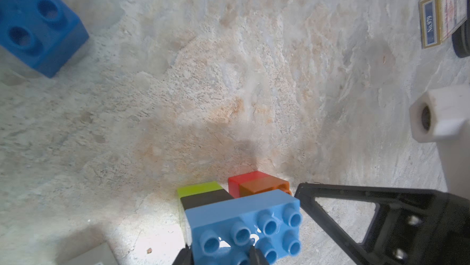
the light blue brick at pixel x=242, y=213 camera range ... 3.4 inches.
fingertips to the black-and-lime column at pixel x=203, y=197 ... 1.3 inches.
sideways alignment to the light blue brick at pixel x=242, y=213 ... Right 0.4 inches.
